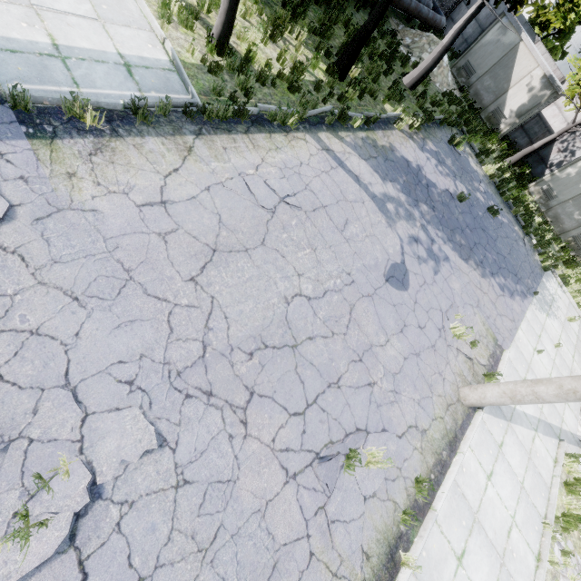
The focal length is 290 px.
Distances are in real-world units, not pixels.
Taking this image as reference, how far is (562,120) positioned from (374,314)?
2262 centimetres

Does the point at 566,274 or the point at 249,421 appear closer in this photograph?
the point at 249,421

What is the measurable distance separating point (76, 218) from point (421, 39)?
1937cm

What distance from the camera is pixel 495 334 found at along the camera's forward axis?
30.2ft

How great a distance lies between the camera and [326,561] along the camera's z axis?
4.13 m

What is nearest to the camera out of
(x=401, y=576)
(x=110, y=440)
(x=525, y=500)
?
(x=110, y=440)

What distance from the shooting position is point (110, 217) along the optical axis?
4250mm

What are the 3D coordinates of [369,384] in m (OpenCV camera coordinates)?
(1.57, 1.85, 5.73)

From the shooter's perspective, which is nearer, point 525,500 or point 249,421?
point 249,421

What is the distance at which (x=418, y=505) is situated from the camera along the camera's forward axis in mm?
5305

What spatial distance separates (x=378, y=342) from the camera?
627 cm

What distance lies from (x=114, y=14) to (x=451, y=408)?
10904mm

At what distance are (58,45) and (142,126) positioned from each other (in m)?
1.72

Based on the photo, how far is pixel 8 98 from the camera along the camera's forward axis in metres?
4.04

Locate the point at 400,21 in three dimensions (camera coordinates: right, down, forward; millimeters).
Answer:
(6342, -15476, 16703)

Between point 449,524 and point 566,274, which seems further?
point 566,274

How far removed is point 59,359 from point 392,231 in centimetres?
776

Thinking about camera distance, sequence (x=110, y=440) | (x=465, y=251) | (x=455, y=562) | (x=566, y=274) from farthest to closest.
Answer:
(x=566, y=274)
(x=465, y=251)
(x=455, y=562)
(x=110, y=440)

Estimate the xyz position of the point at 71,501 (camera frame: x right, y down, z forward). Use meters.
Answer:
(-2.24, 2.16, 2.97)

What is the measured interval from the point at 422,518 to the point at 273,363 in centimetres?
398

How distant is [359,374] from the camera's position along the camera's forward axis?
18.6 feet

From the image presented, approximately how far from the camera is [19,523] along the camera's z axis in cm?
279

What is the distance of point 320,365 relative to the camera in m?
5.27
